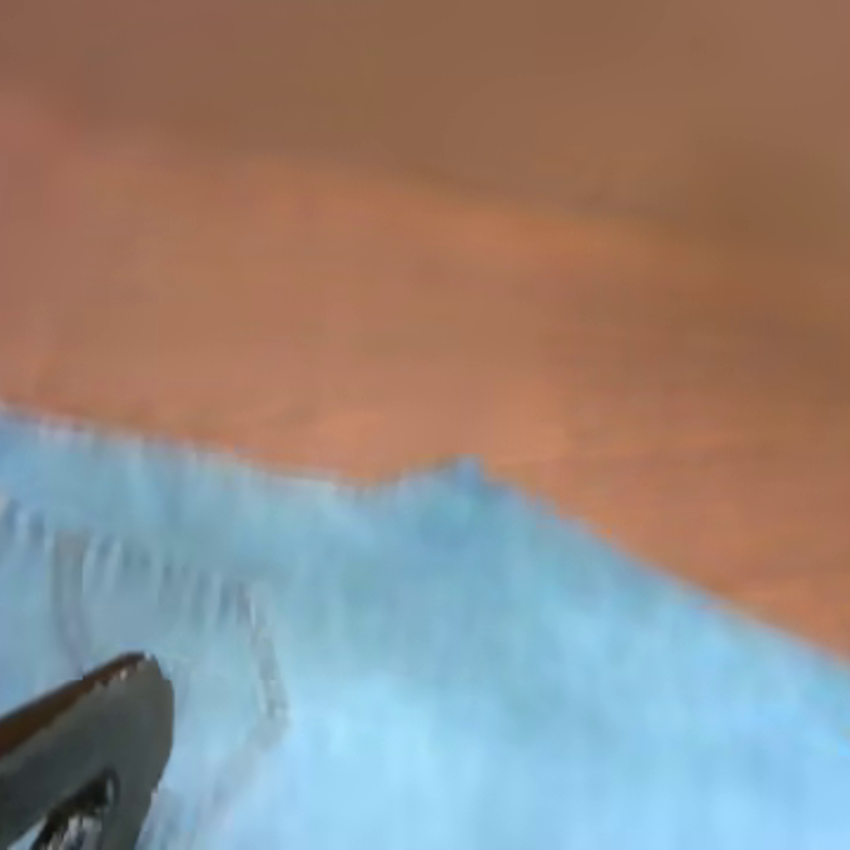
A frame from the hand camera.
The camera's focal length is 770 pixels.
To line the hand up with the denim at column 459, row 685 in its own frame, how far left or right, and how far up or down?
Go 0.039m left and 0.209m down.

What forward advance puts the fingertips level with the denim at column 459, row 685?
0.214m.

